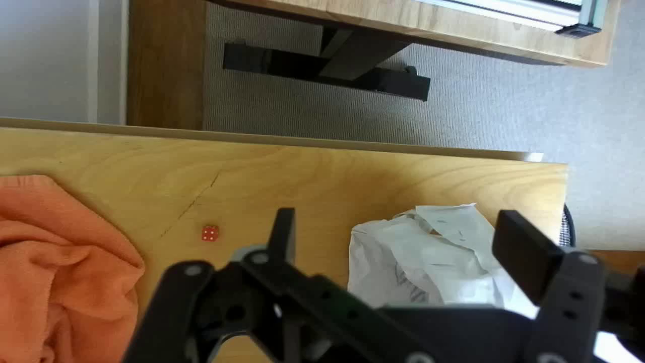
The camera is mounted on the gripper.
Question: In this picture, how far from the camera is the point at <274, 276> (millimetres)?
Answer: 105

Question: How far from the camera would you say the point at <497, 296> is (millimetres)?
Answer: 288

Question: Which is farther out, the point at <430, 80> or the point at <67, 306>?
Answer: point at <430, 80>

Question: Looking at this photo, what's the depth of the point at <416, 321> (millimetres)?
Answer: 90

